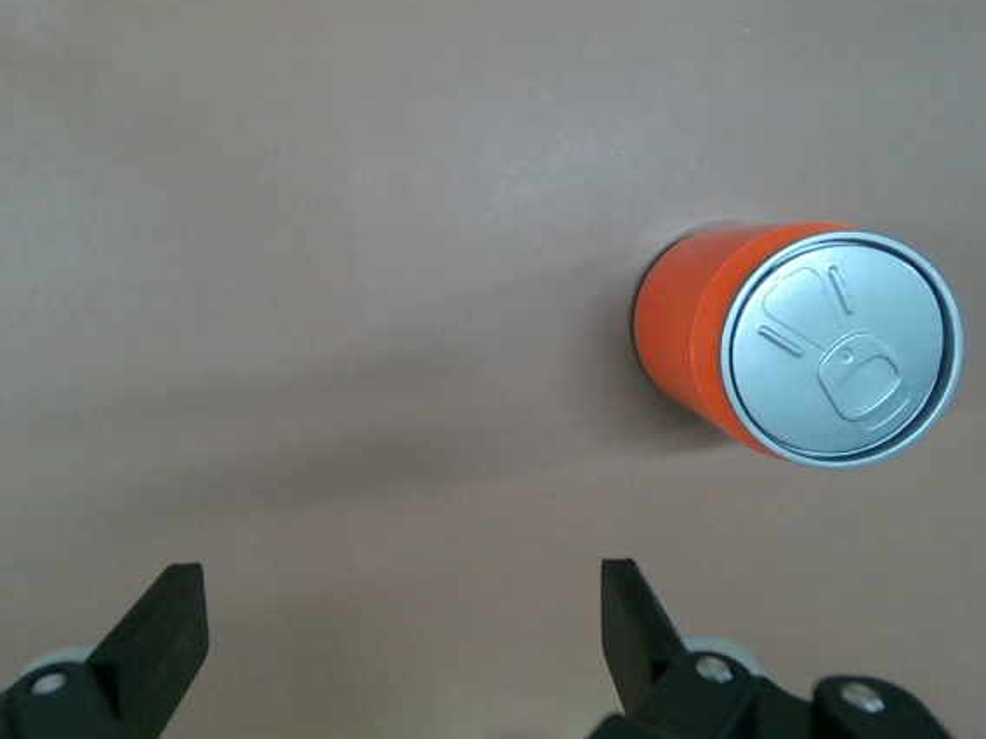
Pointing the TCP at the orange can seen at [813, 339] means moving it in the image up.
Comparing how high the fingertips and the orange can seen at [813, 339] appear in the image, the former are lower.
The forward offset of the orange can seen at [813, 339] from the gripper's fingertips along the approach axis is 30 centimeters.
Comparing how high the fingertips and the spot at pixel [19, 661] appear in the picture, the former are higher.
